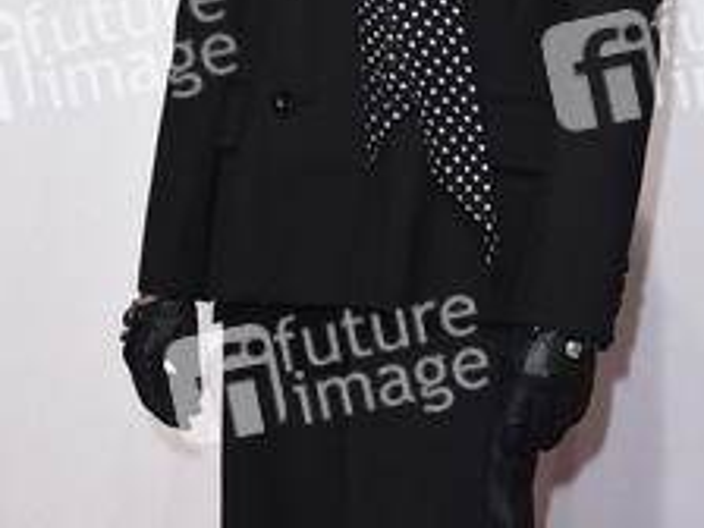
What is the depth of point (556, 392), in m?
4.376
